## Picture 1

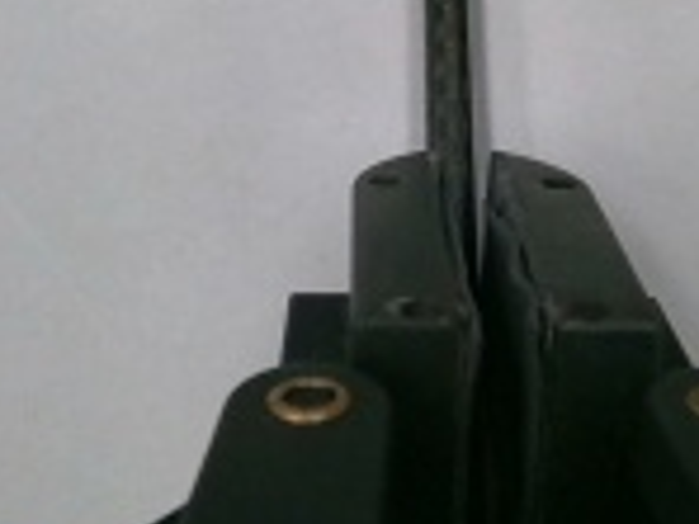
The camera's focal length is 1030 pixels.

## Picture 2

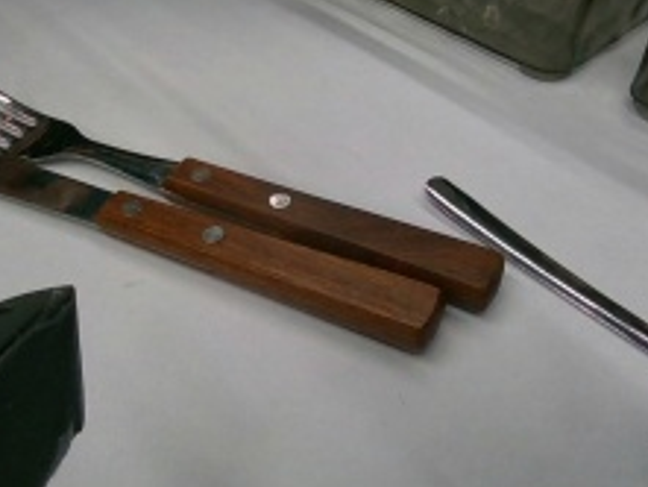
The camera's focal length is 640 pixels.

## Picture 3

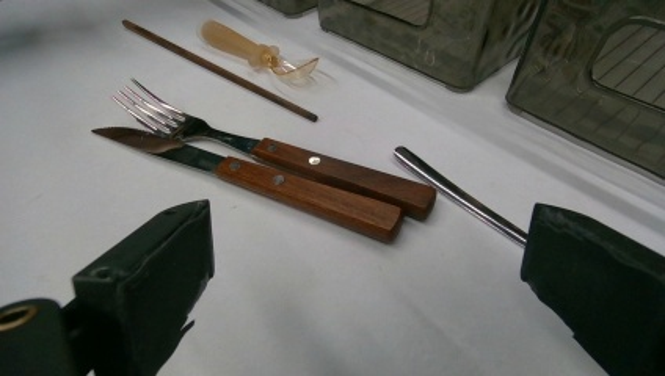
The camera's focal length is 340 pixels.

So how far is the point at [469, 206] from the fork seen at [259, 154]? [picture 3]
~10.9 centimeters

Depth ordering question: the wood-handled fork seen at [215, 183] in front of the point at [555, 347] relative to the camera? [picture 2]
Nope.

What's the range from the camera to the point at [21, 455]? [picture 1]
It's roughly 11.3 centimeters from the lens.

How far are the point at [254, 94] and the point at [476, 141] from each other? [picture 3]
Roughly 14.5 centimeters in a straight line.

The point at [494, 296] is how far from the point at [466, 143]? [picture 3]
I'd say 8.8 centimeters.

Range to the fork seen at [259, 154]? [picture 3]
It's 18.2 centimeters away.

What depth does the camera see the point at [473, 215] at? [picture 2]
That's 18.0 centimeters.

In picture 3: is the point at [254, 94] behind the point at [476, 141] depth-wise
Yep.

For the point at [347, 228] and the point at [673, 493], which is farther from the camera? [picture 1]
The point at [347, 228] is the more distant one.

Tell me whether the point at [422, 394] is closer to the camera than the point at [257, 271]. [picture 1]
Yep.

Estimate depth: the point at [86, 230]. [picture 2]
That's 18.5 centimeters.

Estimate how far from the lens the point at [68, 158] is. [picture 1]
12.3 centimeters from the camera.

